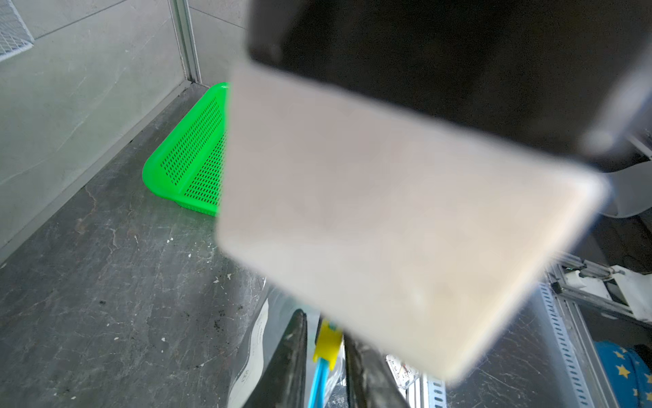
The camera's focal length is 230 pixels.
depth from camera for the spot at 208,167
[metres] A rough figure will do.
Roughly 0.58 m from the viewpoint.
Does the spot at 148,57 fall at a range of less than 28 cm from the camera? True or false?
False.
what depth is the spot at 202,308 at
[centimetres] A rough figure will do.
Looks like 42 cm.
